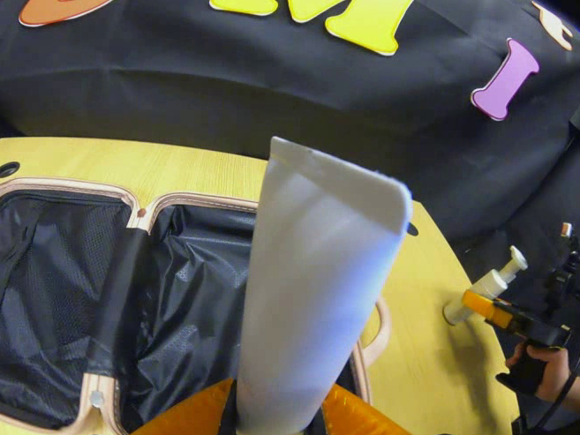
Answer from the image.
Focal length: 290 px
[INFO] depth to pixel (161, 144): 506 mm
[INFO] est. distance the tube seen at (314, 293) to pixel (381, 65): 533 mm
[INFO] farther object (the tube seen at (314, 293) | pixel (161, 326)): Pixel (161, 326)
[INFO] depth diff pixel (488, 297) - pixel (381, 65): -77 mm
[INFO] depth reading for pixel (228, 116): 482 mm
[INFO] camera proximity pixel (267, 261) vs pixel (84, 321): Pixel (267, 261)
